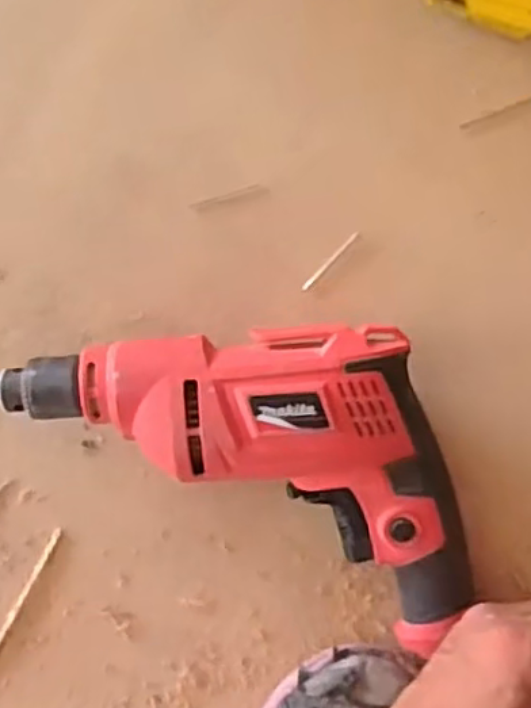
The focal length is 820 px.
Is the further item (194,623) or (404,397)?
(194,623)

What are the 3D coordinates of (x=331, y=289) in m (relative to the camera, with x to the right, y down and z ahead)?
(0.036, -0.036, 0.454)

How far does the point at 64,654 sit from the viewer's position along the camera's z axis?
0.48 metres

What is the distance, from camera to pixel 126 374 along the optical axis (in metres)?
0.40

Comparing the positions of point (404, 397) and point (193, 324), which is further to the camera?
point (193, 324)

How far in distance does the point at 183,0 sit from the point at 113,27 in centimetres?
4.2

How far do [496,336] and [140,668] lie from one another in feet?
0.90

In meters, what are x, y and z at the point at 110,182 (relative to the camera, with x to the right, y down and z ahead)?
(-0.088, -0.098, 0.457)

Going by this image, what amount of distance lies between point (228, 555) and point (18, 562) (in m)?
0.12

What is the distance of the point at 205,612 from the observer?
472 mm

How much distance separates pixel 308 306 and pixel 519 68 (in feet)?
0.55

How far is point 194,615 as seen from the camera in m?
0.47

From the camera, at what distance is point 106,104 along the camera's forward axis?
0.45 metres

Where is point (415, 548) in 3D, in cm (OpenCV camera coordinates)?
(7.4, 9.8, 42.3)

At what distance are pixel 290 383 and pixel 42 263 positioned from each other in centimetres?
16.8

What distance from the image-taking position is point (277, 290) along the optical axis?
459mm

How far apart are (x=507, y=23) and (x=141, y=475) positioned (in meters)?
0.31

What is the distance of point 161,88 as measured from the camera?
17.76 inches

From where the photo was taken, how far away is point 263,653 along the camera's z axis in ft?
1.55

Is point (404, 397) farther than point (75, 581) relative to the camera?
No

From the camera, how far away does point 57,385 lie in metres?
0.41
